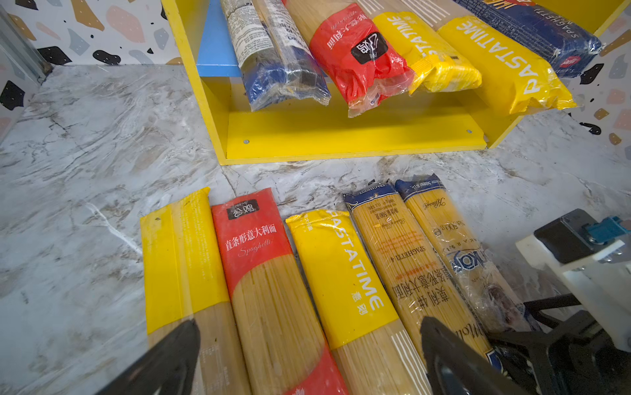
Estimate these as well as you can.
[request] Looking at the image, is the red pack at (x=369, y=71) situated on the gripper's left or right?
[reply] right
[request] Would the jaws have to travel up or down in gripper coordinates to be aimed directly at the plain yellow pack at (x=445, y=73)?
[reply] up
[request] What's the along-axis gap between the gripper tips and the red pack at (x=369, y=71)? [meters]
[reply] 0.183 meters
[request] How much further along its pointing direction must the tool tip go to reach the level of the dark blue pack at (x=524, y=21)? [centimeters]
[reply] 28.9 centimeters
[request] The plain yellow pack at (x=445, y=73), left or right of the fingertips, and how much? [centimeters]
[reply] 13.6 centimeters to the right
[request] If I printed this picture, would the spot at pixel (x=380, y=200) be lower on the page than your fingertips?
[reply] no
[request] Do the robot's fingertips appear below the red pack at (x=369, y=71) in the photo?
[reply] yes
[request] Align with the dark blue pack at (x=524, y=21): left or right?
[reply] right
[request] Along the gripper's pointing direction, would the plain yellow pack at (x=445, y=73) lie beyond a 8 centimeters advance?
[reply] yes
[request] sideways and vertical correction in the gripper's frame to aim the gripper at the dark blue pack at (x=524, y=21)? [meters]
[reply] 0.277 meters to the right, then 0.161 meters up
